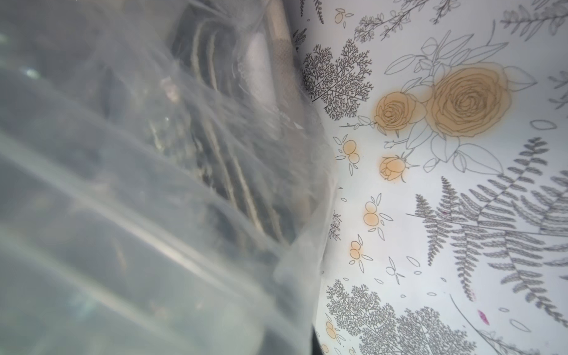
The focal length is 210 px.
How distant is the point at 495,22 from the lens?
117 mm

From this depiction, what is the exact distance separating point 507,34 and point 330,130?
0.396 ft

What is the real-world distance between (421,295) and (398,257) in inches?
1.17

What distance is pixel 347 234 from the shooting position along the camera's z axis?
0.654 feet

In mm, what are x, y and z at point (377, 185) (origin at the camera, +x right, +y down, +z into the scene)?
(79, 6, 174)

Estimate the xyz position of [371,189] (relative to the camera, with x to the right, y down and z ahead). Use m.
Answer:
(0.075, 0.010, 0.178)

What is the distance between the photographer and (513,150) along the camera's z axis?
0.388 ft

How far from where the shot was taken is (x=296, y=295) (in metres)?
0.136

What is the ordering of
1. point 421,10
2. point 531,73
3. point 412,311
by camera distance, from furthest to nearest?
point 412,311 > point 421,10 > point 531,73

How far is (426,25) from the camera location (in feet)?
0.455

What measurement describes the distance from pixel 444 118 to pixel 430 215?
64 millimetres

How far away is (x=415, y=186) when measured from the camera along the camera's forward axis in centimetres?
15.5

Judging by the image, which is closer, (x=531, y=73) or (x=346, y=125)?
(x=531, y=73)

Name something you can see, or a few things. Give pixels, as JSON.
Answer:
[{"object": "vacuum bag", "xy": [115, 215]}, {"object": "scarf", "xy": [217, 144]}]

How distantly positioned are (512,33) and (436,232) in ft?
0.390

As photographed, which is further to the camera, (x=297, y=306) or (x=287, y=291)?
(x=297, y=306)

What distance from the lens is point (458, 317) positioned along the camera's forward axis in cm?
14.7

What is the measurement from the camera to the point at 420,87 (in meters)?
0.145
